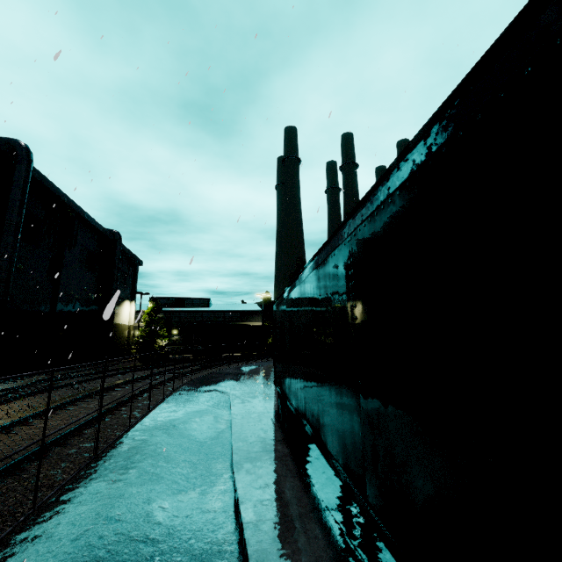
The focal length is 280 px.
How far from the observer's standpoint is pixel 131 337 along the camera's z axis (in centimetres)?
4450

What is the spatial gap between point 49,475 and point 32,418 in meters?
4.88

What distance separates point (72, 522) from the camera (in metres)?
4.13

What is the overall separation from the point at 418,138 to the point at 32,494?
24.1 ft

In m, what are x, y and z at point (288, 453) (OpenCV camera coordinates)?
(0.16, 3.74, 6.10)

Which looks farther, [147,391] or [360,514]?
[147,391]

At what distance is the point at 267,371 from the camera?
70.1 ft

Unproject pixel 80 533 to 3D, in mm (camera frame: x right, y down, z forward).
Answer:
(-2773, 3488, 3883)

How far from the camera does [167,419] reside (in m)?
9.41

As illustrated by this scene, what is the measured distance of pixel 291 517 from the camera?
3.92 metres

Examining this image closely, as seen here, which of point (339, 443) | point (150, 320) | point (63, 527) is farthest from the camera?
point (150, 320)

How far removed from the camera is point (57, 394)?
1345cm

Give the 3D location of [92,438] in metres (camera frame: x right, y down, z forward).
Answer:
(-4.85, 4.06, 7.23)

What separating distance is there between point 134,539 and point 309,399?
3.14 meters

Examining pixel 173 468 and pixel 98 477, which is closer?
pixel 98 477

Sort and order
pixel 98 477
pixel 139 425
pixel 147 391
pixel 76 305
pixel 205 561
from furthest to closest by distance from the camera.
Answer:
pixel 76 305
pixel 147 391
pixel 139 425
pixel 98 477
pixel 205 561

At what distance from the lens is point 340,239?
324 centimetres

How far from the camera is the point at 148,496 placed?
5.02m

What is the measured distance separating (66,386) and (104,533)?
1447 centimetres

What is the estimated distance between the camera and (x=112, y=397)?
40.7ft

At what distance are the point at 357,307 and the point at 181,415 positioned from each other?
30.7 feet

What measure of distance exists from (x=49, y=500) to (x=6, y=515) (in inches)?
21.6

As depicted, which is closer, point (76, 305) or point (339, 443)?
point (339, 443)
